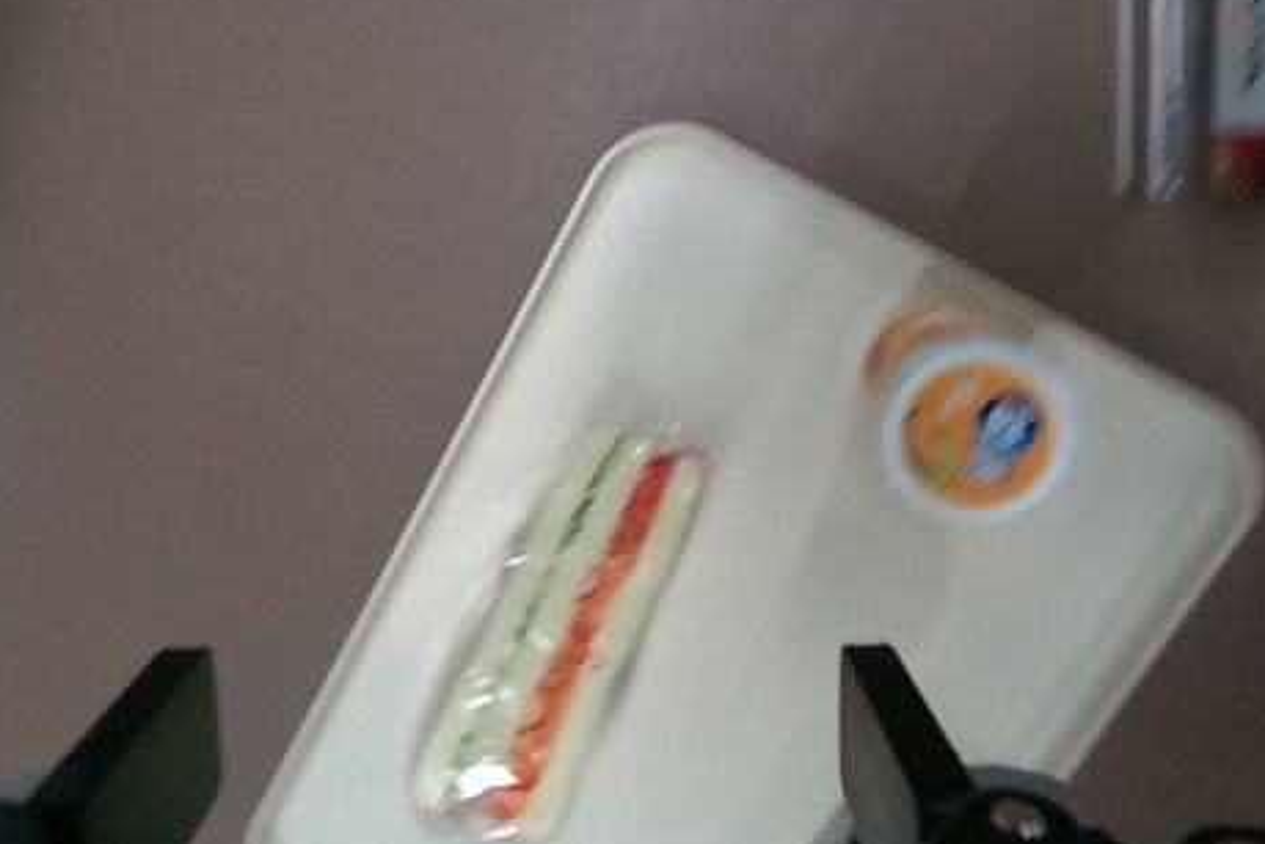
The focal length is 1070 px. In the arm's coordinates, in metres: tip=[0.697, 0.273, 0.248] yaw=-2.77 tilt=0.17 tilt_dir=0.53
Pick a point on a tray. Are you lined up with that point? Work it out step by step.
Tray: at (712, 296)
Where the gripper would land: (696, 329)
Gap right in the image ≈ 0.005 m
Gap up in the image ≈ 0.013 m
Image right, in the arm's axes = (cos(yaw), sin(yaw)) = (cos(-2.77), sin(-2.77)) = (-0.932, -0.363)
Image up, in the arm's axes = (-sin(yaw), cos(yaw)) = (0.363, -0.932)
Move = gap right * image right + gap up * image up = 0.005 * (-0.932, -0.363) + 0.013 * (0.363, -0.932) = (0.000, -0.014) m
New position = tip + move = (0.697, 0.273) + (0.000, -0.014) = (0.697, 0.259) m
Length of the move = sqrt(0.000^2 + (-0.014)^2) = 0.014 m
Lined up (within 0.02 m)? 0.014 < 0.02, so yes
